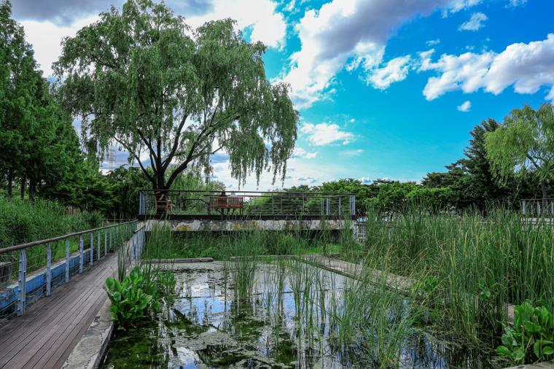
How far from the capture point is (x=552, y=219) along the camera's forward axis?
172 inches

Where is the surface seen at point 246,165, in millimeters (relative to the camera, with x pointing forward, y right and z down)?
(16984, -1372, -876)

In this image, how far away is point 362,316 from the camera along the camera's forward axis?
139 inches

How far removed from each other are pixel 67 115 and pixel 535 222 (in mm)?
17432

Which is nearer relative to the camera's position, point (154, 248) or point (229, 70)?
point (154, 248)

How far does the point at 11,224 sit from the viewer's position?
6.96 meters

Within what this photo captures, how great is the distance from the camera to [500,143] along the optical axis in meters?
27.4

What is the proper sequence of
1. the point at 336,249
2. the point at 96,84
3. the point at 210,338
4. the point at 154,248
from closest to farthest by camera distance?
the point at 210,338 < the point at 154,248 < the point at 336,249 < the point at 96,84

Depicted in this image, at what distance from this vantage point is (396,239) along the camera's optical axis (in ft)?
21.6

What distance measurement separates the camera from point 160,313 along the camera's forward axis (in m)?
4.54

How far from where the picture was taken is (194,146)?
57.7 ft

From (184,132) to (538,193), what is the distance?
111 feet

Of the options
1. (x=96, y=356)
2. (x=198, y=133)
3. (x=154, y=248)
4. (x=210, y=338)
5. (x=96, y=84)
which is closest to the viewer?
(x=96, y=356)

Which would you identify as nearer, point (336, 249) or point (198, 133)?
point (336, 249)

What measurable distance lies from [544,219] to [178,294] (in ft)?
15.8

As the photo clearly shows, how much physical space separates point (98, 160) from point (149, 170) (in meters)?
4.00

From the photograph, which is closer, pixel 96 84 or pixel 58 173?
pixel 96 84

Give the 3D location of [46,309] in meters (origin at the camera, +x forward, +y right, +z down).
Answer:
(4.41, -2.72, 1.47)

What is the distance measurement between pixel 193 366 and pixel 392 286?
6.99 feet

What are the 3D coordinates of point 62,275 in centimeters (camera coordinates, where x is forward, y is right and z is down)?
(636, -365, 154)

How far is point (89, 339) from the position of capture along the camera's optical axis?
10.6 ft

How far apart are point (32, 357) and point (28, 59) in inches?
924

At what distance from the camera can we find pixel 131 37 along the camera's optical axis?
16.7 meters
